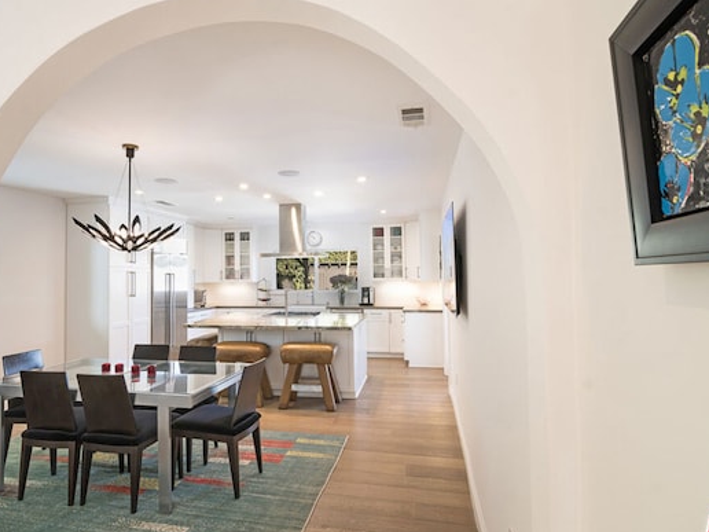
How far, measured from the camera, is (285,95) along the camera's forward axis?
2.45m

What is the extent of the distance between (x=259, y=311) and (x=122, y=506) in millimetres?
5888

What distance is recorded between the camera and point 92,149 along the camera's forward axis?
3381 mm

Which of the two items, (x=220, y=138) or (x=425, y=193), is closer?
(x=220, y=138)

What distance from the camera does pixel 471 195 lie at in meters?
2.66

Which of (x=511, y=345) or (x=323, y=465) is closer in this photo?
(x=511, y=345)

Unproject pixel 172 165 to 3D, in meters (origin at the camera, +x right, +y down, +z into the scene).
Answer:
(-1.79, -0.98, 3.93)

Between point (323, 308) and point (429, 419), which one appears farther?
point (323, 308)

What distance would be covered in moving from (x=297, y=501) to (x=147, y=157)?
122 inches

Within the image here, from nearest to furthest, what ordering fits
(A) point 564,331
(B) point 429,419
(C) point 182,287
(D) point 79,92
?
(A) point 564,331, (D) point 79,92, (B) point 429,419, (C) point 182,287

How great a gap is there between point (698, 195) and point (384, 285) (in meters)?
7.73

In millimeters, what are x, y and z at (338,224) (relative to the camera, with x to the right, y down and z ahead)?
(-343, -851, 8427)

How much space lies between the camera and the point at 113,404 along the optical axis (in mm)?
2565

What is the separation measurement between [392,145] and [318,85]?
1203 millimetres

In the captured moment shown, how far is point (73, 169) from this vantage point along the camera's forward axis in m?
3.99

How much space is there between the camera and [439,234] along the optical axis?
23.1ft

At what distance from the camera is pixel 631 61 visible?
66 centimetres

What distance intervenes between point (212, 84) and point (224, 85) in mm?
68

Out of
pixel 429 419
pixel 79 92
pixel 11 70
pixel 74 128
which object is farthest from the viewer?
pixel 429 419

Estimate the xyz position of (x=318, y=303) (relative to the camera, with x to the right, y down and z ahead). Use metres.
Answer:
(-0.77, 0.75, 8.44)

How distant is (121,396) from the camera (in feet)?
8.35

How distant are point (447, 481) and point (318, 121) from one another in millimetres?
2727

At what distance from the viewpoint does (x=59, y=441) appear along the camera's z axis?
8.74 ft
